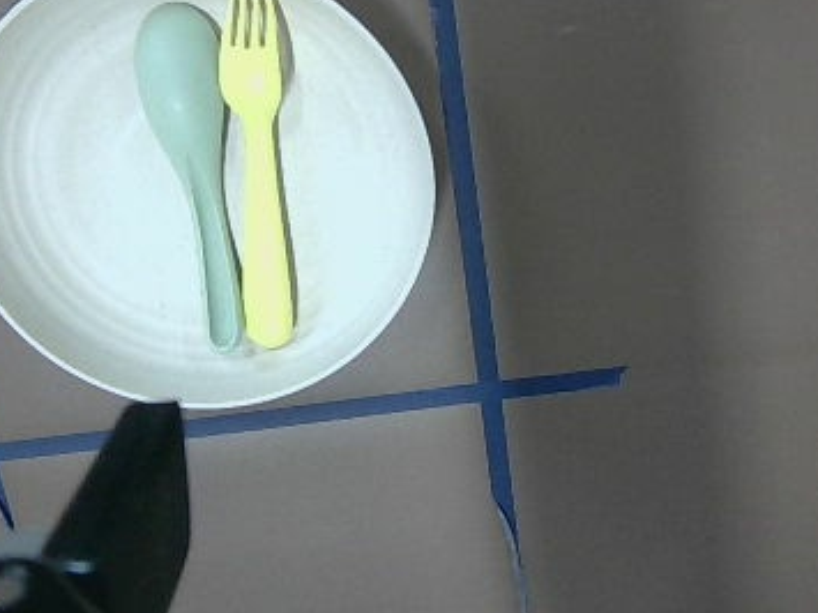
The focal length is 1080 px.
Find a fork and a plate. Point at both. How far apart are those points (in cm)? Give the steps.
Fork: pixel (250, 44), depth: about 43.3 cm
Plate: pixel (70, 215), depth: about 46.8 cm
Difference in the image plane: about 10.9 cm
Depth difference = 46.8 - 43.3 = 3.5 cm
Distance = sqrt(difference in the image plane^2 + depth difference^2) = sqrt(10.9^2 + 3.5^2) = 11.4 cm
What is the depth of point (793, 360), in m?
0.495
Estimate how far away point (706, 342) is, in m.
0.491
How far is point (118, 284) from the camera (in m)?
0.478
